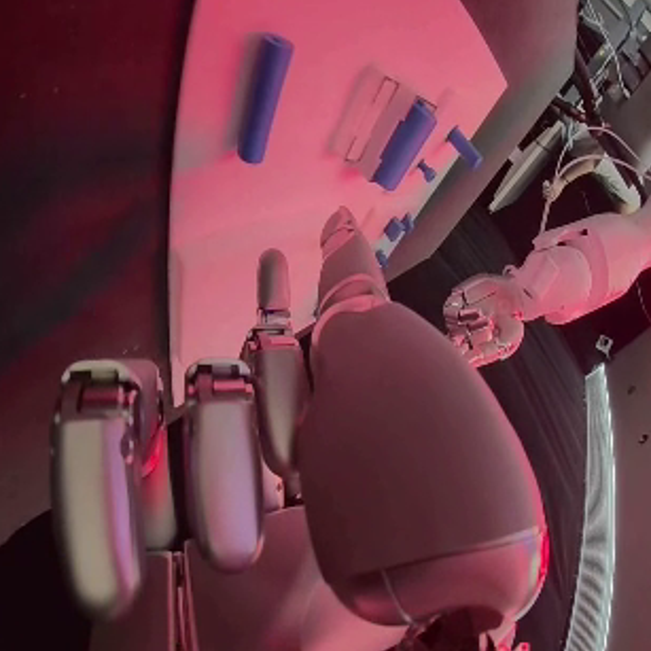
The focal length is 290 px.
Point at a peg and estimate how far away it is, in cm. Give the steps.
Pixel: (264, 98)
Edges: (249, 161), (278, 35)
Size in the image = √((278 − 249)² + (161 − 35)²) = 129 px
Real size ≈ 4.9 cm
Depth = focal length × real size ÷ size in the image = 290 × 4.9 ÷ 129 = 11.0 cm
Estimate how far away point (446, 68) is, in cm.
18.8
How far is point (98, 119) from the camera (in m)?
0.075
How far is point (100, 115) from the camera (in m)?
0.074
